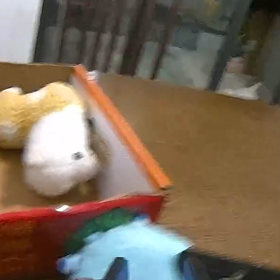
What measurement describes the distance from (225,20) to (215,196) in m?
1.951

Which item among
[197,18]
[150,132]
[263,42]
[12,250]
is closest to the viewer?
[12,250]

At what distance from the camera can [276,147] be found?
0.506 m

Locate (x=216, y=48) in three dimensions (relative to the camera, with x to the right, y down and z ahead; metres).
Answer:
(0.488, -0.602, 2.177)

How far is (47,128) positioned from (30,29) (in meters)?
1.638

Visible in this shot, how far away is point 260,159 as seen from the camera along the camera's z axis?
453mm

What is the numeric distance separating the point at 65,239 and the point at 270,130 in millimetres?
458

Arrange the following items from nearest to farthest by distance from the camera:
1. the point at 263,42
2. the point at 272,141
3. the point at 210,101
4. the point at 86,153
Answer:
the point at 86,153
the point at 272,141
the point at 210,101
the point at 263,42

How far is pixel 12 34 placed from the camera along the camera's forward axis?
67.14 inches

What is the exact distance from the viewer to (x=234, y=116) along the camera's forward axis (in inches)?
22.24

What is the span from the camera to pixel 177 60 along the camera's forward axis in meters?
2.224

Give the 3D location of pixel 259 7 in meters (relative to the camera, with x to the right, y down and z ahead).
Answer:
(1.158, -1.345, 3.163)

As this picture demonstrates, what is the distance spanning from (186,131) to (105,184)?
207 millimetres

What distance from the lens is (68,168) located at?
26.7 cm

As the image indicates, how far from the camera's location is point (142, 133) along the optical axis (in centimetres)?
42.7

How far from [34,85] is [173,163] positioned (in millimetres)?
177

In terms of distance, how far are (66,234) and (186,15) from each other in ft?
6.655

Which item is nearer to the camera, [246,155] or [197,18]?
[246,155]

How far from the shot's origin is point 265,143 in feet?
1.664

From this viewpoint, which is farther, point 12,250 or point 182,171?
point 182,171

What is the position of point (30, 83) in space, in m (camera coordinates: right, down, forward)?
(-0.120, -0.064, 0.366)

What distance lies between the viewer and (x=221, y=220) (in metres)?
0.320

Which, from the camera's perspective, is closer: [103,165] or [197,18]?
[103,165]
